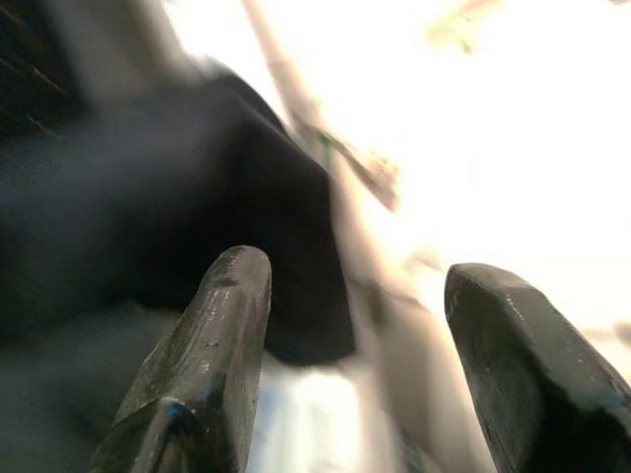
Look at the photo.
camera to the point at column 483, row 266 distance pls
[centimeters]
9.3

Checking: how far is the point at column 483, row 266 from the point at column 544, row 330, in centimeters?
3.0

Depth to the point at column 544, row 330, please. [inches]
2.5

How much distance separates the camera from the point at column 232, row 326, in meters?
0.067

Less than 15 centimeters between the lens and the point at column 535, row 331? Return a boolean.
true

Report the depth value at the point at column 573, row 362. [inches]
2.3

